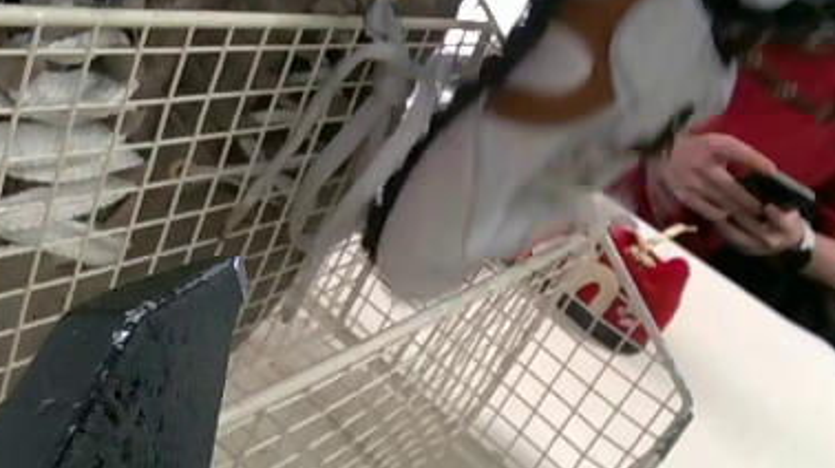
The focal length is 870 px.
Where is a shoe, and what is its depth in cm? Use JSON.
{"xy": [610, 60], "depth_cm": 23.0}
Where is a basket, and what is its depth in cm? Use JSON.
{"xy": [425, 462], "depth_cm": 37.4}
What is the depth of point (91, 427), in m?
0.063
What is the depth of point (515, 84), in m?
0.233
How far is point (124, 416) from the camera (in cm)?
6.9
